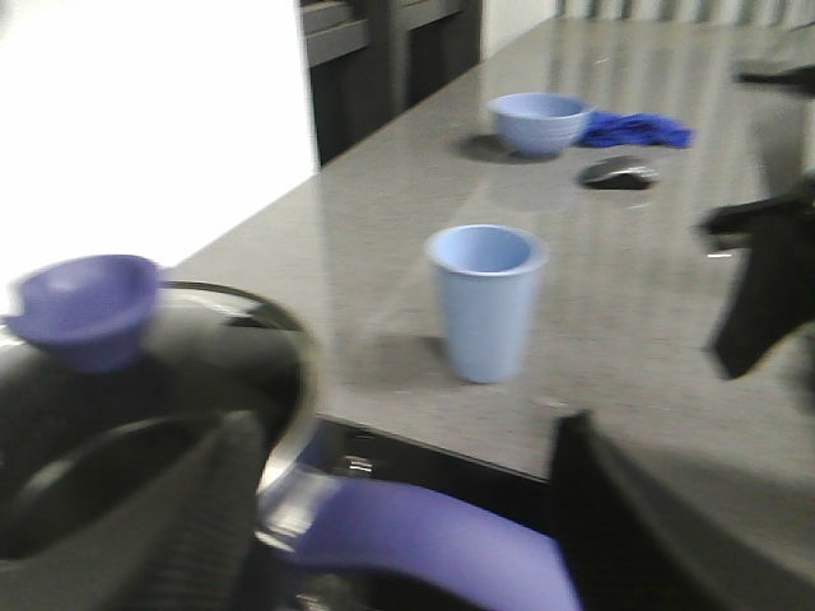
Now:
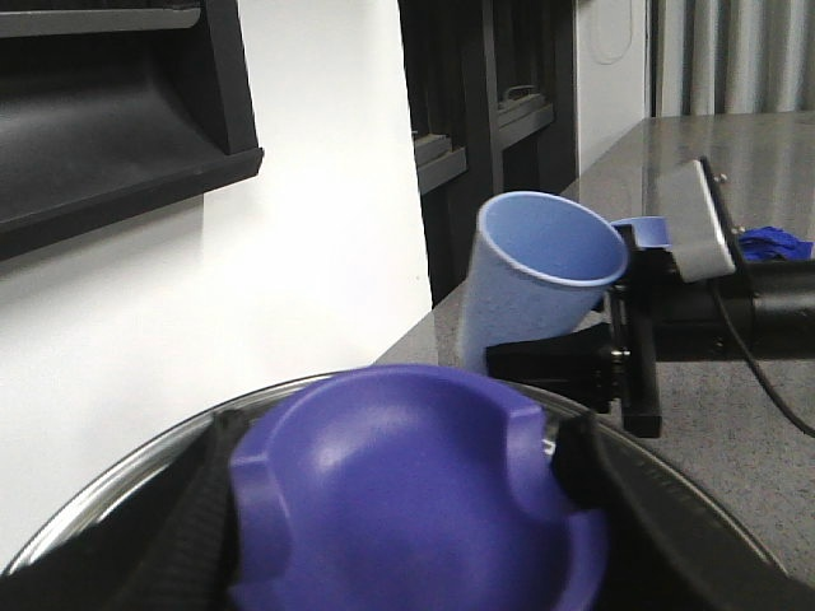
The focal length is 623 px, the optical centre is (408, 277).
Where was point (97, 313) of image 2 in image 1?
out of view
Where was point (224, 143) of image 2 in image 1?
out of view
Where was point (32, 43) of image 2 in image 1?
out of view
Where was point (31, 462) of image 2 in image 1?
out of view
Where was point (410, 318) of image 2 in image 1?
[291, 178]
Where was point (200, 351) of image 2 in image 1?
[25, 167]
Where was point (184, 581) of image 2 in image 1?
on the gripper
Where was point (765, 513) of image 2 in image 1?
[617, 354]
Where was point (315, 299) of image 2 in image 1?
[175, 134]
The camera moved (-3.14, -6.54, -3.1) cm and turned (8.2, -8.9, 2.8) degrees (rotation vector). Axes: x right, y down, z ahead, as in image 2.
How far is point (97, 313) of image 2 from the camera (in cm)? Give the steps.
Match in image 1: out of view, so can't triangulate
Depth by eye ~ 46.7 cm
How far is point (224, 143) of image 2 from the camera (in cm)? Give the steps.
Match in image 1: out of view, so can't triangulate
Depth by eye ~ 47.8 cm
